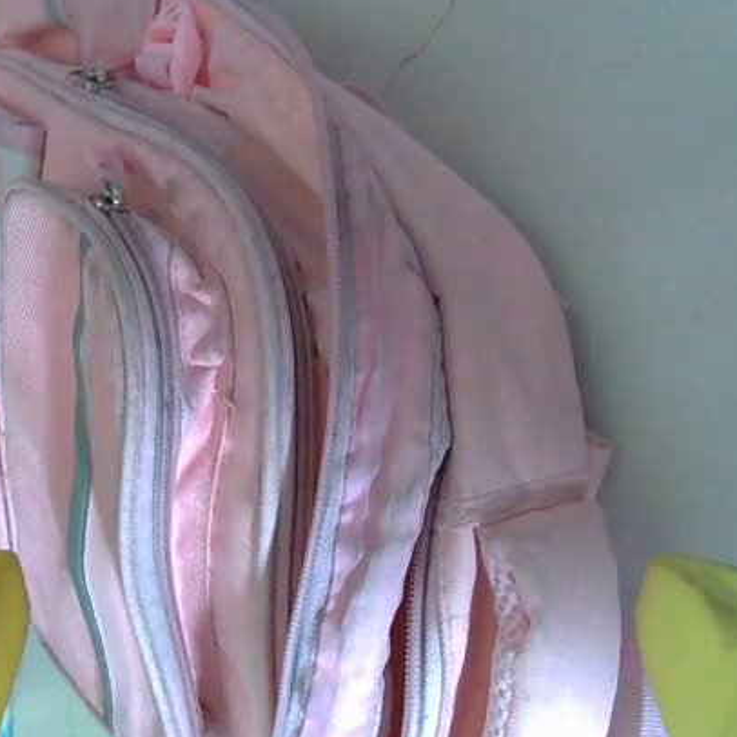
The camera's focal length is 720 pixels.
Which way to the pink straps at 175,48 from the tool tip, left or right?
left
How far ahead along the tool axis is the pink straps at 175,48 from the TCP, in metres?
0.214
